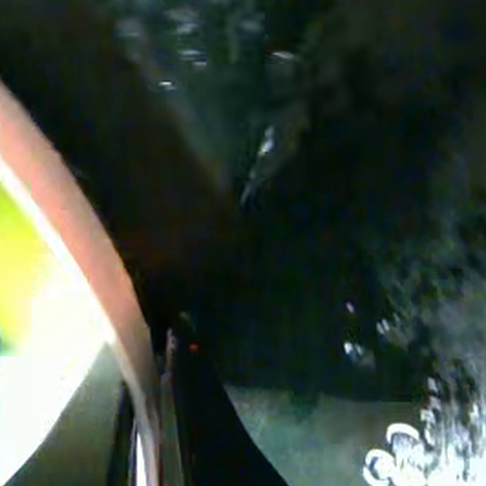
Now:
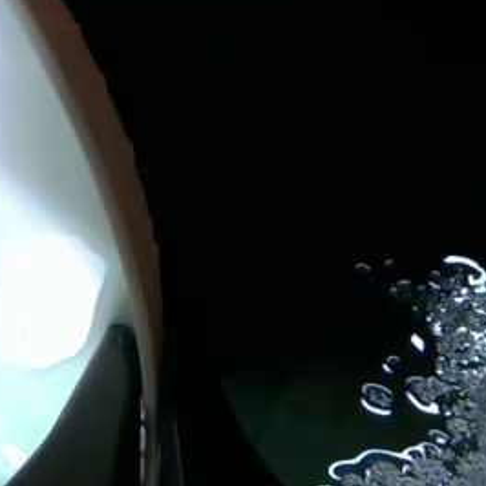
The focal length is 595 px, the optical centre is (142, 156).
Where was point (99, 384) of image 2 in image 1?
on the gripper
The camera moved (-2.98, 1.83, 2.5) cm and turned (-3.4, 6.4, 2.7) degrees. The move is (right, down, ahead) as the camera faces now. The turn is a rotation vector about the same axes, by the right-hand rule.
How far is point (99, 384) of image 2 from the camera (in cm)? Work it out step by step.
Match in image 1: it moves with the camera, so can't triangulate
Depth ≈ 7.6 cm
